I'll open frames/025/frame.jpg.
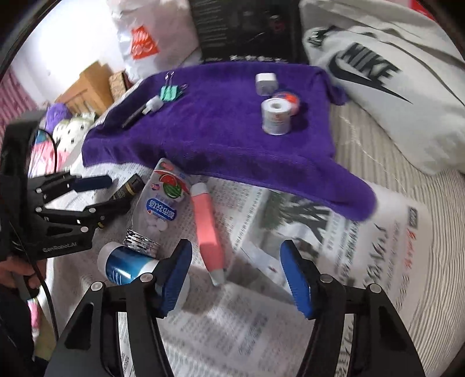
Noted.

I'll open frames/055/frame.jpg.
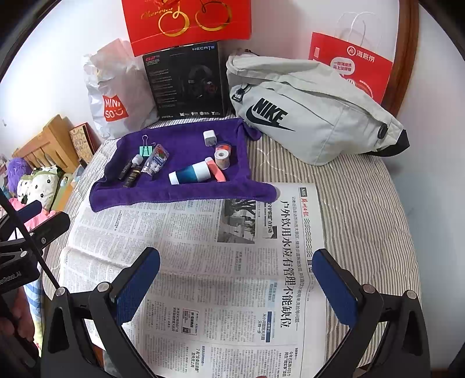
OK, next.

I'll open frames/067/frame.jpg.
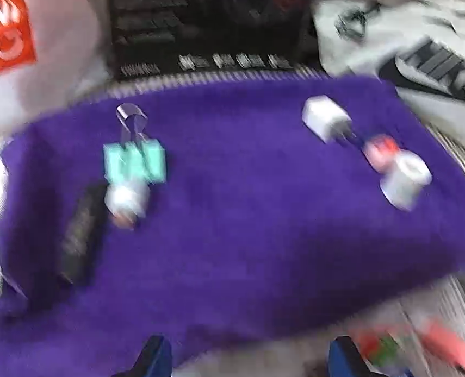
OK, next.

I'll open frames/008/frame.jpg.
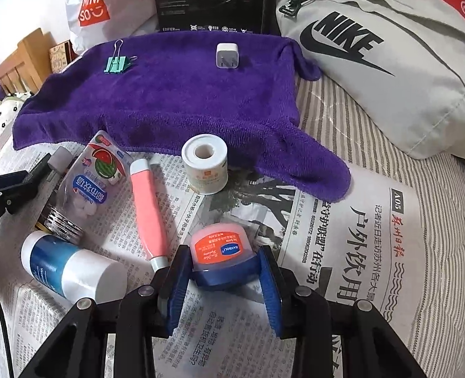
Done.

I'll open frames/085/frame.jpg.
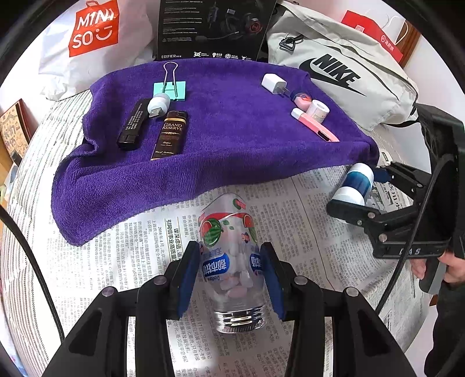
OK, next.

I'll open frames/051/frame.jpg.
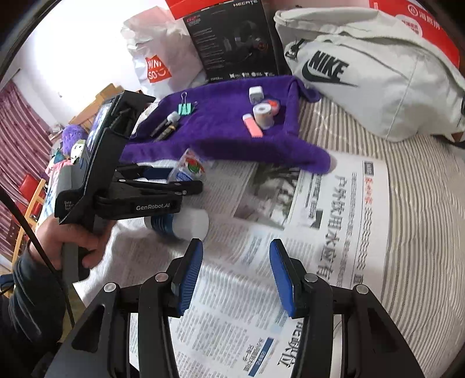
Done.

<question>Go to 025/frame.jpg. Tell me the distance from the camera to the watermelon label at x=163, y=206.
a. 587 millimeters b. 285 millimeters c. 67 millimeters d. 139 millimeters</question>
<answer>d</answer>
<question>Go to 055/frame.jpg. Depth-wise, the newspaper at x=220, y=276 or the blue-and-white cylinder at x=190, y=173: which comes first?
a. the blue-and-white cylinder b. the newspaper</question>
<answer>b</answer>
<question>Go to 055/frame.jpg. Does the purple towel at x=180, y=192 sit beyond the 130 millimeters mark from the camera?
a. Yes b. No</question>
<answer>a</answer>
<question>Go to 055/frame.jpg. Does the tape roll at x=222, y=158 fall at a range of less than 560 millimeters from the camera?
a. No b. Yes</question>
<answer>b</answer>
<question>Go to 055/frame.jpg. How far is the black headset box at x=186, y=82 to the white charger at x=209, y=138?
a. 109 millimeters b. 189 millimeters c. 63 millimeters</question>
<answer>b</answer>
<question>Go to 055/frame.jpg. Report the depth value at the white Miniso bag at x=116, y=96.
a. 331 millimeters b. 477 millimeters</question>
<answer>a</answer>
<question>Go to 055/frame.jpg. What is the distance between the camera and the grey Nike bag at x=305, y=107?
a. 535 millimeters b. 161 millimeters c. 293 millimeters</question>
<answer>c</answer>
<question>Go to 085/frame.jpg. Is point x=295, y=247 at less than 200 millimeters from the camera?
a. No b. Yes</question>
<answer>b</answer>
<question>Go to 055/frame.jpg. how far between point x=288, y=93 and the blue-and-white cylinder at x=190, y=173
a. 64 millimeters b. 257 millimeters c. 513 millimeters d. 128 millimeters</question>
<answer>b</answer>
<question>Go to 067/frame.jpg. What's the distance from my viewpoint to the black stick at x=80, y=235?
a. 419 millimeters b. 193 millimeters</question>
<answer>b</answer>
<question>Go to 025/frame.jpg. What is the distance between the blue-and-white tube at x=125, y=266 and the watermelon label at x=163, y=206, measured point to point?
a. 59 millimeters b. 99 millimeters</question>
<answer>a</answer>
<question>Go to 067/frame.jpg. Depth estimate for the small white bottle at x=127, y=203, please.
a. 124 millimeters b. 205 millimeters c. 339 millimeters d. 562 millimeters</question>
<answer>b</answer>
